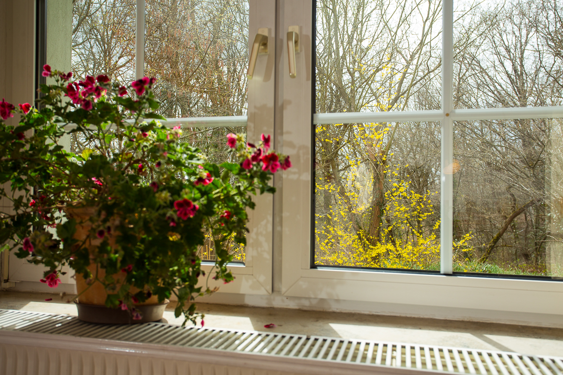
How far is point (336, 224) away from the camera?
1119 mm

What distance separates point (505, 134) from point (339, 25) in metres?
0.57

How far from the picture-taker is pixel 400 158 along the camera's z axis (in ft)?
3.56

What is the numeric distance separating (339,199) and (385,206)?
0.13 meters

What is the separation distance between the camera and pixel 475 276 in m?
1.01

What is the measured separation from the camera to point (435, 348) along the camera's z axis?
0.80m

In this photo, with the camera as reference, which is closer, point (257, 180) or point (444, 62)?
point (257, 180)

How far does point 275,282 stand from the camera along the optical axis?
3.75ft

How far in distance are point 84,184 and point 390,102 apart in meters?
0.84

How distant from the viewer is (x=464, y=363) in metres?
0.75

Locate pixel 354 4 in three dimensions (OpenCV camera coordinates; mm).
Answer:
(218, -547, 1136)

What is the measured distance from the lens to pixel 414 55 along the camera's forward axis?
1.10 m

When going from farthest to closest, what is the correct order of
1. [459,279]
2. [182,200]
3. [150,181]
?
[150,181], [459,279], [182,200]

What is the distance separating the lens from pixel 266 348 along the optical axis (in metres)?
0.81

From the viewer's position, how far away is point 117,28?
1321 mm

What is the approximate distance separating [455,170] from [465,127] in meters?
0.12

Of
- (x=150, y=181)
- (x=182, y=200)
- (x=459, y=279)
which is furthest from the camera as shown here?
(x=150, y=181)

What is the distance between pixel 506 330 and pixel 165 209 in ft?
2.84

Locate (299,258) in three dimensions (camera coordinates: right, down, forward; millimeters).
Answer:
(51, 206, 1107)

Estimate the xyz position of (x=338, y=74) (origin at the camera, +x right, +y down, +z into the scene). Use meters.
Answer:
(0.17, -0.34, 1.14)

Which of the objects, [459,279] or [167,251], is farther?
[459,279]

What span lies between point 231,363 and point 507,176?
0.85 m
